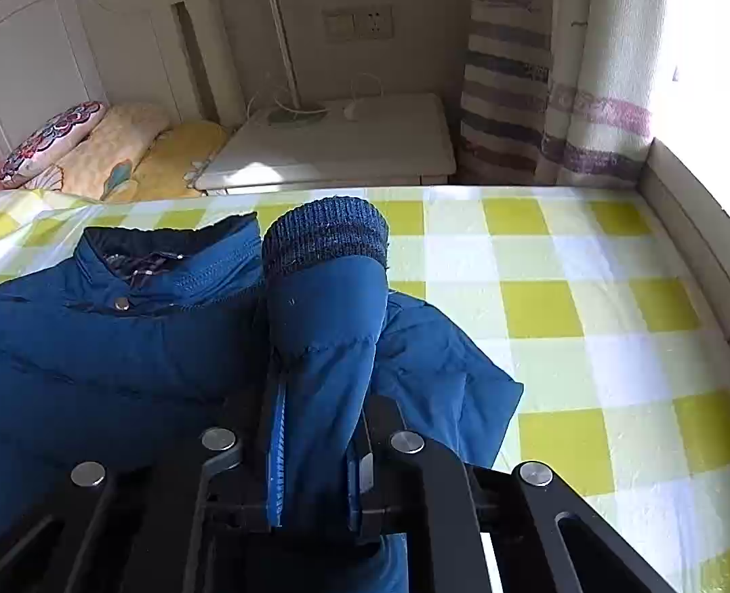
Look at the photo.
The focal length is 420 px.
Taking depth into account, the spot at (217,283) and the spot at (627,42) are 39 centimeters apart.
In this photo, of the spot at (492,95) and the spot at (189,28), the one closer to the camera is the spot at (492,95).
Measured from the camera, the spot at (217,283) is 28 centimeters away.
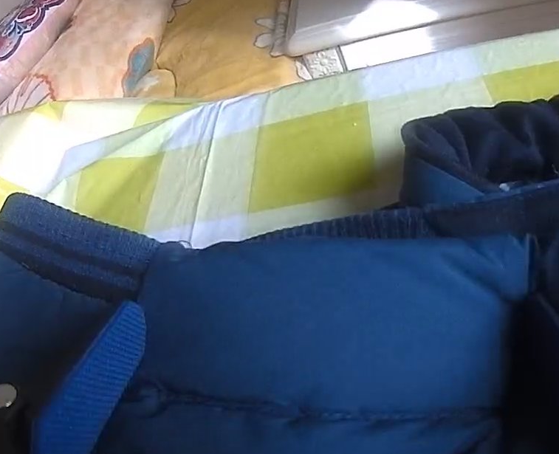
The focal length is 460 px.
Taking depth into account, the spot at (244,114) and the spot at (122,268) are 14 centimeters apart.
In this photo, of the spot at (229,172) and the spot at (122,268), the one closer to the camera is the spot at (122,268).
Measured from the camera, the spot at (244,114) is 24 centimeters away.
